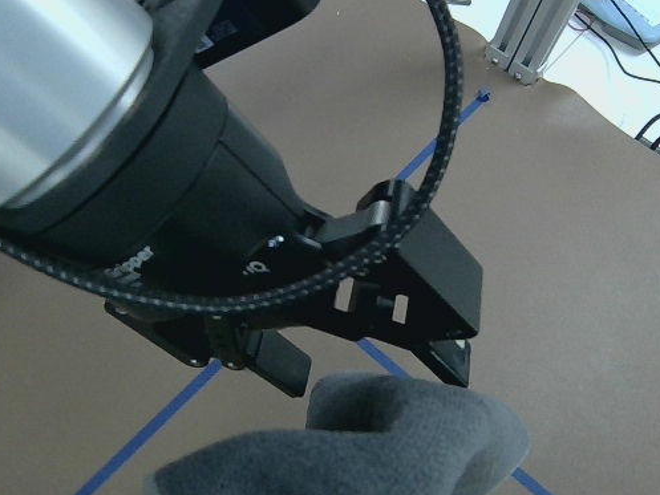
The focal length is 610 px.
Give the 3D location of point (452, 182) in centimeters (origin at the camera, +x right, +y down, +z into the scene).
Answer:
(13.0, -6.9, 65.3)

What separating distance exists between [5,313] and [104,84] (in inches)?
18.50

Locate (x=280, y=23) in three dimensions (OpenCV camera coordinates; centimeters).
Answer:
(-1.8, -8.3, 22.5)

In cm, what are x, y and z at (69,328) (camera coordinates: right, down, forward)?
(-23.0, 7.2, 54.2)

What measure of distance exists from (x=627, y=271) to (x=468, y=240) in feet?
0.538

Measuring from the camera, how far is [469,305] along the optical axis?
0.753ft

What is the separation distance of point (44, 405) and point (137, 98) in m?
0.439

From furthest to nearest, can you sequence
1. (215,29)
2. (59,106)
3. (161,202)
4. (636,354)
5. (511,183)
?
(511,183), (636,354), (215,29), (161,202), (59,106)

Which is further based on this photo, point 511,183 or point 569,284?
point 511,183

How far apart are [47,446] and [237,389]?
15.7cm

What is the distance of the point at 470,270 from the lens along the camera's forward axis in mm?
237

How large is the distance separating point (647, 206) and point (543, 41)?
0.210m

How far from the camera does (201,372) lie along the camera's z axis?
0.534 m

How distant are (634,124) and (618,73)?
3.64 inches

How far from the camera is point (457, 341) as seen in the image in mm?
263

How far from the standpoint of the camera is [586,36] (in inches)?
36.05

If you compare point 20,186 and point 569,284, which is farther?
point 569,284

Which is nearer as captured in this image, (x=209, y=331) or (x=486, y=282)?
(x=209, y=331)

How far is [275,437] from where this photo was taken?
179 millimetres

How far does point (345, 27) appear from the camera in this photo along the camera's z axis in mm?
745

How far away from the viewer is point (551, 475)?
1.712 ft

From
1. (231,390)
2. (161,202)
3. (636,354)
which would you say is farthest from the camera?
(636,354)

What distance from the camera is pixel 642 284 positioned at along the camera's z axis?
0.617 metres
